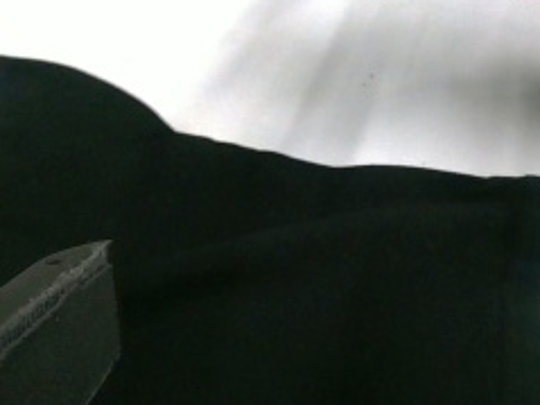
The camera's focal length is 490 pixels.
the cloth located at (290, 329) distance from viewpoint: 0.21 m
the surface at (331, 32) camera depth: 0.34 m
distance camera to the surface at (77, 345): 0.08 m
